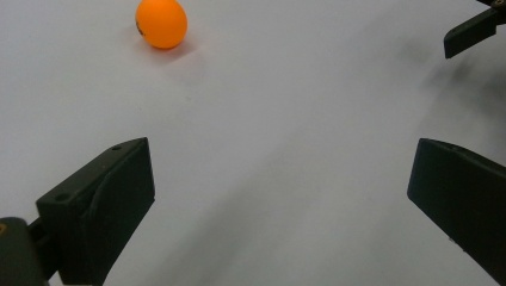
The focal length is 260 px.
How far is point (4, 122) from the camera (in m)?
0.171
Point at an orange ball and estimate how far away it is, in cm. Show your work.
Location: (160, 14)
Edge pixels: (137, 24), (186, 24)
Size in the image = 186 - 137 = 49 px
Physical size ≈ 3.7 cm
Depth = focal length × physical size / size in the image = 260 × 3.7 / 49 = 19.6 cm
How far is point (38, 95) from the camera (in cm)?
18.4
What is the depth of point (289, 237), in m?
0.155
